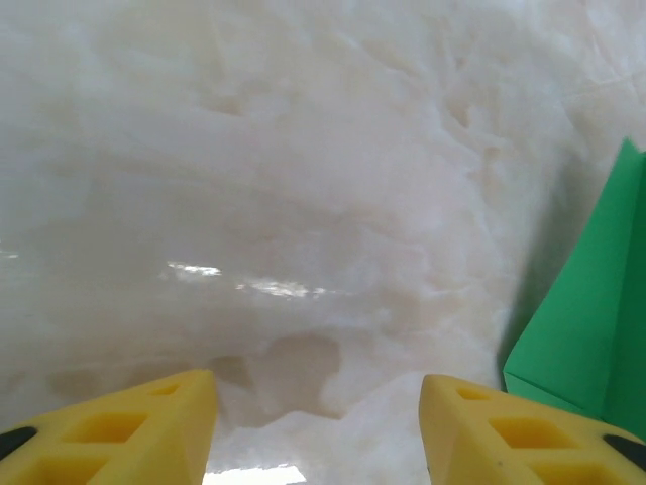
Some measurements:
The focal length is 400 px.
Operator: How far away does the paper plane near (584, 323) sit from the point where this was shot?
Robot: About 15.2 centimeters.
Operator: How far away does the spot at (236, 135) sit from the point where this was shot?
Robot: About 10.5 centimeters.
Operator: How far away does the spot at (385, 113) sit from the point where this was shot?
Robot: About 12.7 centimeters.
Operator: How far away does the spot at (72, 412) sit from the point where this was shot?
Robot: About 6.9 centimeters.
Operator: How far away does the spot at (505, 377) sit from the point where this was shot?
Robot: About 15.1 centimeters.
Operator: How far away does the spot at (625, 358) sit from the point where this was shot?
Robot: About 14.7 centimeters.
